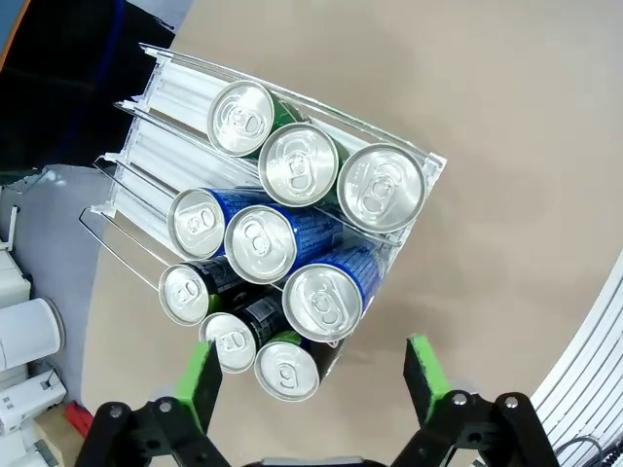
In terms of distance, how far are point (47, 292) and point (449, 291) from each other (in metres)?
2.506

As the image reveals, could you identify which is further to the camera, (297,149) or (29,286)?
(29,286)

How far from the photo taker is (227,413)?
42.7 cm

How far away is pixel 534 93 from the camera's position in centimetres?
27.6

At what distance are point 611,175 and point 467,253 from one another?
0.601ft

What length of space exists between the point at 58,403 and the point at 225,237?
2926mm

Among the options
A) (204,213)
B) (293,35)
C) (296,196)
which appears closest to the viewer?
(296,196)

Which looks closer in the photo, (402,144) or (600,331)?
(402,144)

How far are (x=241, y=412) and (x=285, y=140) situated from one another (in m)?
0.368

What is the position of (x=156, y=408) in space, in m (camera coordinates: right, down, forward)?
(-0.050, 0.055, 0.094)

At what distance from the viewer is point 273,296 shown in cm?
31.5

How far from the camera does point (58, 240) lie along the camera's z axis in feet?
5.833

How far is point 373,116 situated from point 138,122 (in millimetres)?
305

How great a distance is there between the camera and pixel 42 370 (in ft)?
6.801

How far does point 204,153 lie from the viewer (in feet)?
1.260

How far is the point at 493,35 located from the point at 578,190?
17.7 centimetres

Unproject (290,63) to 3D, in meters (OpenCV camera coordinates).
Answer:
(-0.024, -0.185, 0.347)

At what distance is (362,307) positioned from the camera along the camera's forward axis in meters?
0.212

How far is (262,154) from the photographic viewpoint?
213 millimetres

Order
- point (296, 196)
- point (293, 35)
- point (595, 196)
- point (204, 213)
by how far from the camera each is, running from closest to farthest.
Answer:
point (296, 196) → point (204, 213) → point (595, 196) → point (293, 35)

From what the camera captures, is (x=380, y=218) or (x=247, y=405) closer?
(x=380, y=218)

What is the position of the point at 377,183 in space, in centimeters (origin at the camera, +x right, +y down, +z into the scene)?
(3.7, -3.0, 19.7)

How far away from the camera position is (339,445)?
38.2 centimetres
